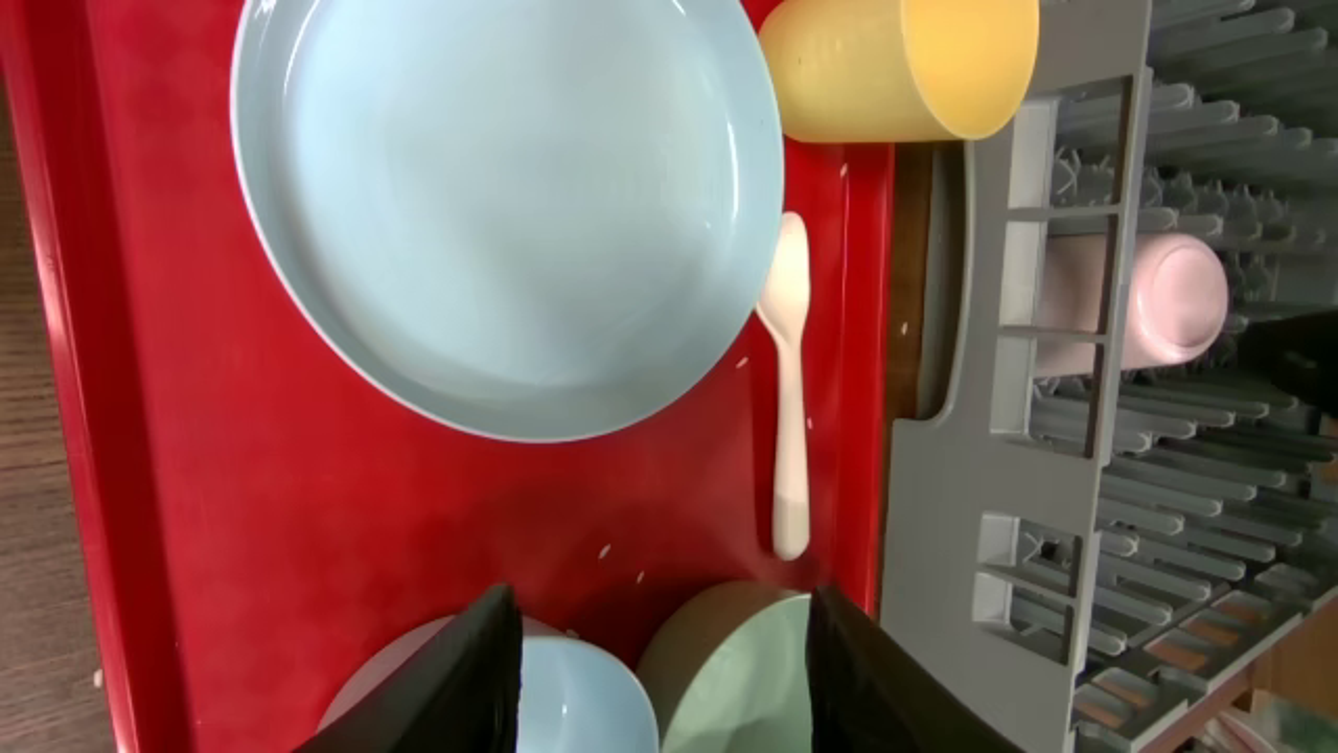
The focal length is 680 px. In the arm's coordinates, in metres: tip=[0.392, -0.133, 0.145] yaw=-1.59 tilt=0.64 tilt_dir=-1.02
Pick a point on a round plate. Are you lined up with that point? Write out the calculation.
Round plate: at (513, 164)
Going straight down, the gripper lands at: (422, 426)
Offset right in the picture ≈ 0.032 m
Offset up in the picture ≈ 0.088 m
Picture right, in the arm's axes = (cos(yaw), sin(yaw)) = (cos(-1.59), sin(-1.59)) = (-0.019, -1.000)
Picture up, in the arm's axes = (-sin(yaw), cos(yaw)) = (1.000, -0.019)
Move = offset right · picture right + offset up · picture up = 0.032 · (-0.019, -1.000) + 0.088 · (1.000, -0.019) = (0.087, -0.034) m
Target = tip + move = (0.392, -0.133) + (0.087, -0.034) = (0.479, -0.167) m
Distance to move = √(0.087² + (-0.034)²) = 0.093 m
Lined up (within 0.02 m)? 0.093 ≥ 0.02, so no
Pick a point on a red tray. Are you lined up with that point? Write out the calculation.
Red tray: at (304, 521)
Going straight down, the gripper lands at: (422, 426)
Offset right in the picture ≈ -0.037 m
Offset up in the picture ≈ -0.026 m
Picture right, in the arm's axes = (cos(yaw), sin(yaw)) = (cos(-1.59), sin(-1.59)) = (-0.019, -1.000)
Picture up, in the arm's axes = (-sin(yaw), cos(yaw)) = (1.000, -0.019)
Move = offset right · picture right + offset up · picture up = -0.037 · (-0.019, -1.000) + (-0.026) · (1.000, -0.019) = (-0.025, 0.037) m
Target = tip + move = (0.392, -0.133) + (-0.025, 0.037) = (0.367, -0.096) m
Distance to move = √((-0.025)² + 0.037²) = 0.045 m
Lined up (within 0.02 m)? 0.045 ≥ 0.02, so no
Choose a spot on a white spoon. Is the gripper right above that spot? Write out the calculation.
White spoon: at (782, 306)
Going straight down, the gripper lands at: (422, 426)
Offset right in the picture ≈ 0.147 m
Offset up in the picture ≈ 0.040 m
Picture right, in the arm's axes = (cos(yaw), sin(yaw)) = (cos(-1.59), sin(-1.59)) = (-0.019, -1.000)
Picture up, in the arm's axes = (-sin(yaw), cos(yaw)) = (1.000, -0.019)
Move = offset right · picture right + offset up · picture up = 0.147 · (-0.019, -1.000) + 0.040 · (1.000, -0.019) = (0.037, -0.148) m
Target = tip + move = (0.392, -0.133) + (0.037, -0.148) = (0.429, -0.281) m
Distance to move = √(0.037² + (-0.148)²) = 0.153 m
Lined up (within 0.02 m)? 0.153 ≥ 0.02, so no
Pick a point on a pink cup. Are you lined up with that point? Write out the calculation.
Pink cup: at (1178, 285)
Going straight down, the gripper lands at: (422, 426)
Offset right in the picture ≈ 0.289 m
Offset up in the picture ≈ 0.051 m
Picture right, in the arm's axes = (cos(yaw), sin(yaw)) = (cos(-1.59), sin(-1.59)) = (-0.019, -1.000)
Picture up, in the arm's axes = (-sin(yaw), cos(yaw)) = (1.000, -0.019)
Move = offset right · picture right + offset up · picture up = 0.289 · (-0.019, -1.000) + 0.051 · (1.000, -0.019) = (0.046, -0.290) m
Target = tip + move = (0.392, -0.133) + (0.046, -0.290) = (0.438, -0.423) m
Distance to move = √(0.046² + (-0.290)²) = 0.294 m
Lined up (within 0.02 m)? 0.294 ≥ 0.02, so no
